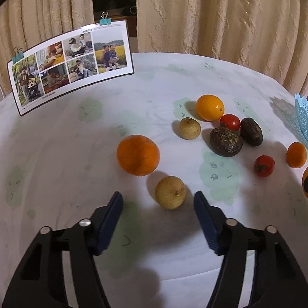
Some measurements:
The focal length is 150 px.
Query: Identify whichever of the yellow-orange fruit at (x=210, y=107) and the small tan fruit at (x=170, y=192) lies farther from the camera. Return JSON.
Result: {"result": "yellow-orange fruit"}
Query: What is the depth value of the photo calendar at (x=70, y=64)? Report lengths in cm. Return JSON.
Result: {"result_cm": 22}
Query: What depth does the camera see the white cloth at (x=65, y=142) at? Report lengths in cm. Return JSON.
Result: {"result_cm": 17}
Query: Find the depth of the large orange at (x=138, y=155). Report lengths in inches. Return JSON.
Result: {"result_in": 5}
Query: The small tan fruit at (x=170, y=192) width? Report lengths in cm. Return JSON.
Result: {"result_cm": 3}
